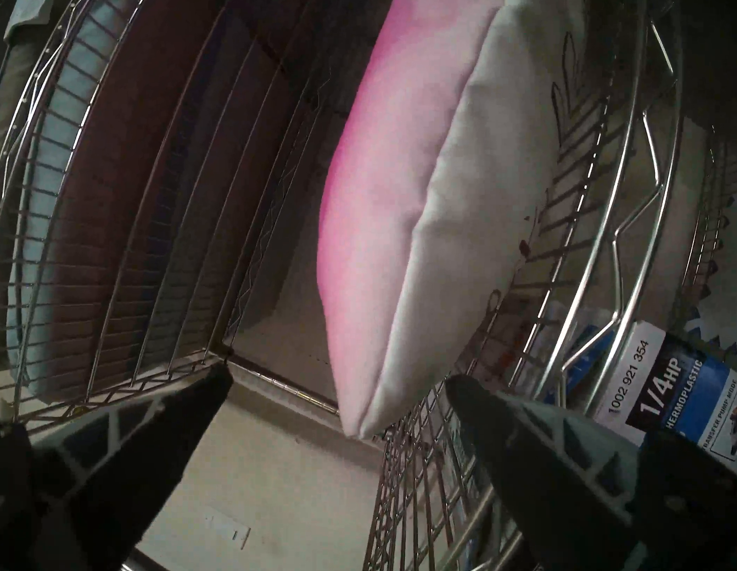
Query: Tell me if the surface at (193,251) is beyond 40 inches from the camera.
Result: No
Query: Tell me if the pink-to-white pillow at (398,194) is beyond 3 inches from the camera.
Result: Yes
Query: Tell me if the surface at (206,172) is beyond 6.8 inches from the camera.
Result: Yes
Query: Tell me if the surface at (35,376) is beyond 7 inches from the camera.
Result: Yes
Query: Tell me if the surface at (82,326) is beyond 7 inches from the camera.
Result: Yes
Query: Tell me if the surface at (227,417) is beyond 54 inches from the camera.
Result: No
